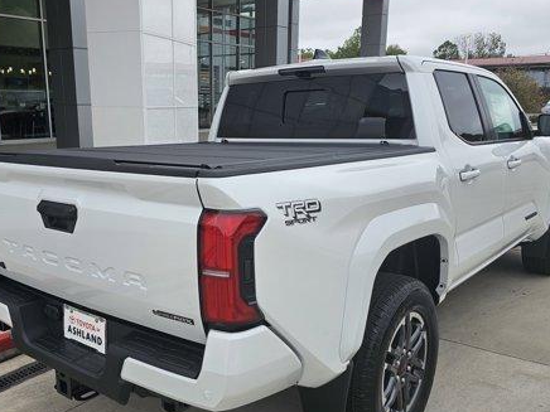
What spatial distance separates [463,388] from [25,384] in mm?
2648

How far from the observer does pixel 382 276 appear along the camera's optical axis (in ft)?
9.25

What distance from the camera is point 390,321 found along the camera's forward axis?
260 cm

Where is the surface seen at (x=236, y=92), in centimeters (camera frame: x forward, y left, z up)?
(427, 29, 83)

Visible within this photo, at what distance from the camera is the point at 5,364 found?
12.1ft

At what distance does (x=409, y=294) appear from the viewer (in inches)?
107

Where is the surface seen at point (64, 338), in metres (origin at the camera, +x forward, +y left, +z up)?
(2.52, 0.95, -0.60)

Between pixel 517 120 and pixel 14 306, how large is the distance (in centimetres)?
409

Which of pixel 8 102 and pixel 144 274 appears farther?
pixel 8 102

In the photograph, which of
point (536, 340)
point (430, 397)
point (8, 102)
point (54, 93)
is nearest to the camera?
point (430, 397)

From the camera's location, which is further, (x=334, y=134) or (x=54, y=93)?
(x=54, y=93)

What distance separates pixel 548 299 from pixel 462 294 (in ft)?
2.26

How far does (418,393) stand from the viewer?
2.97 metres

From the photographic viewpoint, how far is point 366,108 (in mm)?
3612

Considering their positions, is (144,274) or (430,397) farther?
(430,397)

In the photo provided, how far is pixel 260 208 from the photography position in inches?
77.3

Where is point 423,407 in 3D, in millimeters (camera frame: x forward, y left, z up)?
(3009, -759, -1040)

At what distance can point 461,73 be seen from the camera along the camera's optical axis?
4.10 meters

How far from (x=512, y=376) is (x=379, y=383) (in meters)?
1.49

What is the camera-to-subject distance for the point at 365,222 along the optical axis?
245 cm

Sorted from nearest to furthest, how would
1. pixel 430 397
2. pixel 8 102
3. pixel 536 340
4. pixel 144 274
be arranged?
pixel 144 274 < pixel 430 397 < pixel 536 340 < pixel 8 102

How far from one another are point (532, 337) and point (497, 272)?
63.5 inches

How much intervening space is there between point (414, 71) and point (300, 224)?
1.76 metres
